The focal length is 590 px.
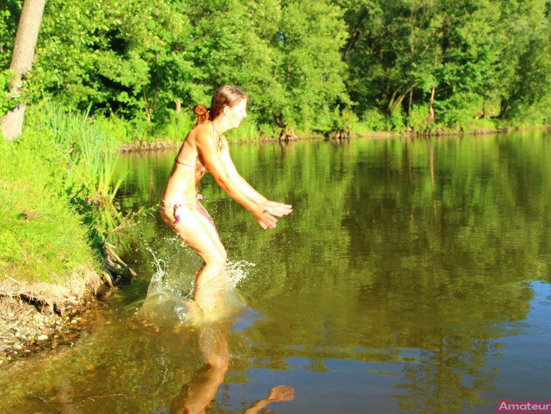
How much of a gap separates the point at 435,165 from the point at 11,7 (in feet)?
44.1

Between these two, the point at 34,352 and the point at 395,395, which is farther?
the point at 34,352

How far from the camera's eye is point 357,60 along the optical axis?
49414 millimetres

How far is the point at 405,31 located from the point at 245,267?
4267 centimetres

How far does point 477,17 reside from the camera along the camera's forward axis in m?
45.0

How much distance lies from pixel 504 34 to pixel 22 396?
1995 inches

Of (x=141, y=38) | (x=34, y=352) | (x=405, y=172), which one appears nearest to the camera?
(x=34, y=352)

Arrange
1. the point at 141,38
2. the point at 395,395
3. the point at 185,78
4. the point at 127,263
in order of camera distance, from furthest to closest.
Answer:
the point at 185,78 → the point at 141,38 → the point at 127,263 → the point at 395,395

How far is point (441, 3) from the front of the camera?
4527 centimetres

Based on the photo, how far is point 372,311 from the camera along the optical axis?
5.76 metres

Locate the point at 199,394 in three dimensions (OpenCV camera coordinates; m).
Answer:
(-0.54, 1.33, 4.19)

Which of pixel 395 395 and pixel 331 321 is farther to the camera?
pixel 331 321

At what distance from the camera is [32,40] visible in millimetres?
9631

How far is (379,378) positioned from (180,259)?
337 centimetres

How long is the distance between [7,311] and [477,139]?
119ft

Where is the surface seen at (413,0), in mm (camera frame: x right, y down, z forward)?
(10327, -15412, 43993)

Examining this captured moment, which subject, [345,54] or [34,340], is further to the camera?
[345,54]

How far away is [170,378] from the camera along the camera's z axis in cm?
445

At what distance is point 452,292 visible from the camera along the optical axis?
6.27 metres

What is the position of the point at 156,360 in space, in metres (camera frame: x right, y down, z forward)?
(-0.97, 1.24, 4.80)

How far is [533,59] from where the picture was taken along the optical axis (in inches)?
1919

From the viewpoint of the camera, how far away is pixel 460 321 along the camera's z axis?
17.8 feet

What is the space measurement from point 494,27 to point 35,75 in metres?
44.8
